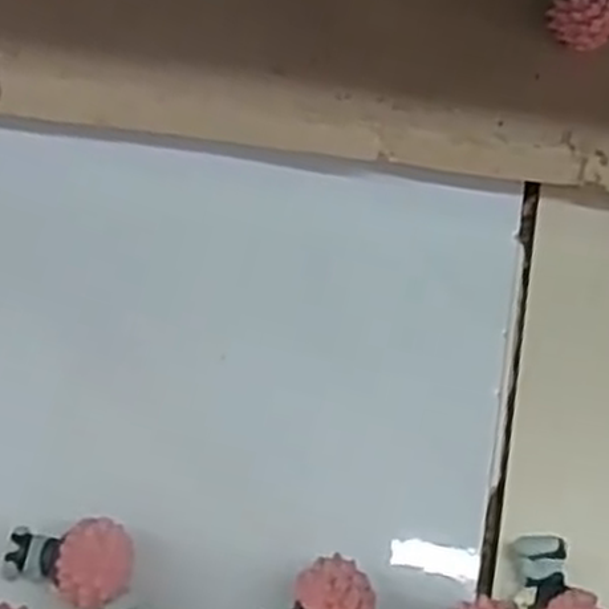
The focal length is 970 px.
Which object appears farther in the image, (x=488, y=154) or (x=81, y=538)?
(x=488, y=154)

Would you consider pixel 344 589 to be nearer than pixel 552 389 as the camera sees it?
Yes

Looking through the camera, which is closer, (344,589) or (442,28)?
(344,589)

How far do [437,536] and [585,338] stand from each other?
65 mm

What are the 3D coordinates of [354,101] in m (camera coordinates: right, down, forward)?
(0.014, -0.056, 0.265)

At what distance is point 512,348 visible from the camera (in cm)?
25.8

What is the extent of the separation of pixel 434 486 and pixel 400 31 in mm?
127

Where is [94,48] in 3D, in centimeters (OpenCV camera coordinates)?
(-5.9, -7.2, 27.5)

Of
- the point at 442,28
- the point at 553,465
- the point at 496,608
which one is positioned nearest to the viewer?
the point at 496,608

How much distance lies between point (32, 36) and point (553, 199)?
0.154 metres

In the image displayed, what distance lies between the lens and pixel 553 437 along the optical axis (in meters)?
0.249

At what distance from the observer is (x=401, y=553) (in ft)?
0.798

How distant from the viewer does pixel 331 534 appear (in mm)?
250

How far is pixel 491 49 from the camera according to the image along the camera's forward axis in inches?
10.62

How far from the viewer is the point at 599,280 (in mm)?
259

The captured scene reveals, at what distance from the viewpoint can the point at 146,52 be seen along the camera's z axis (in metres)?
0.274

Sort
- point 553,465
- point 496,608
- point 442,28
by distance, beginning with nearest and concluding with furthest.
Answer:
1. point 496,608
2. point 553,465
3. point 442,28

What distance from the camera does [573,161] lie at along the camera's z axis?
257 millimetres

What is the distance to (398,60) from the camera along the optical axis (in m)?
0.270

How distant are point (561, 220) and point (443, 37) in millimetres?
62

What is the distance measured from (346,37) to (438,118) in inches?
1.44

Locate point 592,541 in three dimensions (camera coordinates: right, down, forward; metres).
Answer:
(0.071, 0.059, 0.239)
